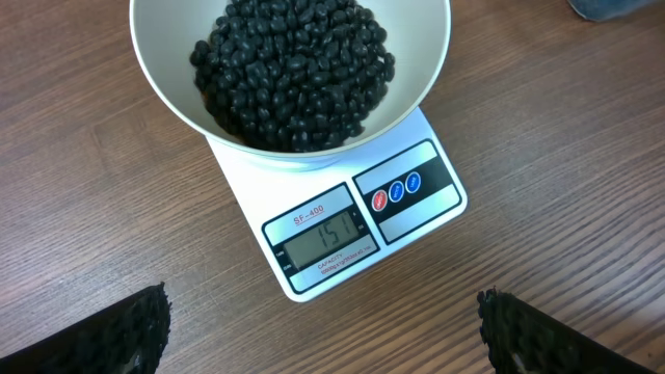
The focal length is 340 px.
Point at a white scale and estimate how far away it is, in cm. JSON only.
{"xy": [338, 214], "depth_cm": 24.3}
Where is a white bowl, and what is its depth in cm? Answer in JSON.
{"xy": [169, 22], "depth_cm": 20.0}
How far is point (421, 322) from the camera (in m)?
0.253
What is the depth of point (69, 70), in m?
0.268
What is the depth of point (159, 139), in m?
0.263
